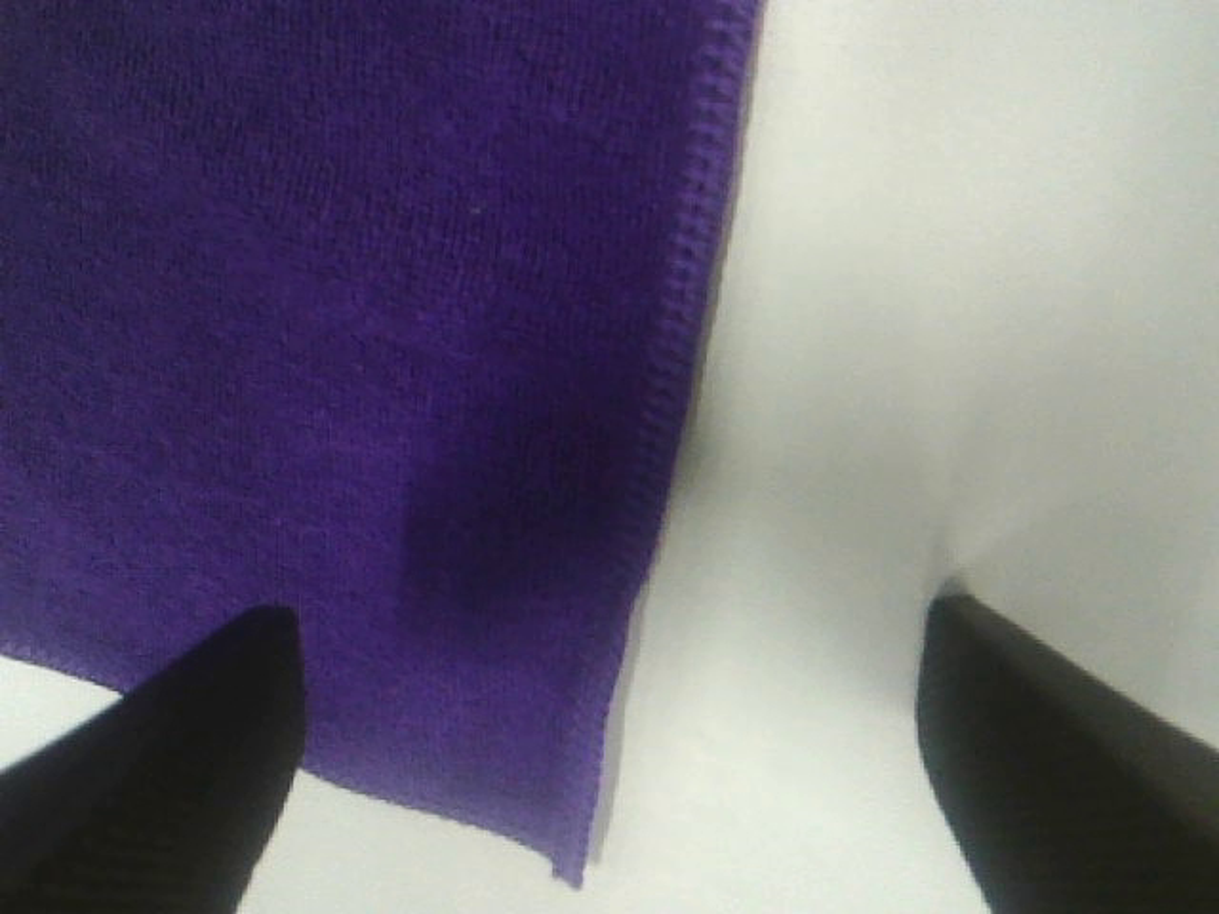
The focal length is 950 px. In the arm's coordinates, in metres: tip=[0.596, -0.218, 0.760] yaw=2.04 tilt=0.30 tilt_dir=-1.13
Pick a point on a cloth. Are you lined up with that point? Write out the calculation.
Cloth: at (357, 267)
Spot straight below the gripper: (640, 611)
Error right in the image ≈ -0.038 m
Error up in the image ≈ 0.047 m
Image right, in the arm's axes = (cos(yaw), sin(yaw)) = (cos(2.04), sin(2.04)) = (-0.452, 0.892)
Image up, in the arm's axes = (-sin(yaw), cos(yaw)) = (-0.892, -0.452)
Move = error right × image right + error up × image up = -0.038 × (-0.452, 0.892) + 0.047 × (-0.892, -0.452) = (-0.025, -0.055) m
Goal = tip + move = (0.596, -0.218) + (-0.025, -0.055) = (0.571, -0.273) m
Distance to move = √((-0.025)² + (-0.055)²) = 0.060 m
Lined up (within 0.02 m)? 0.060 ≥ 0.02, so no
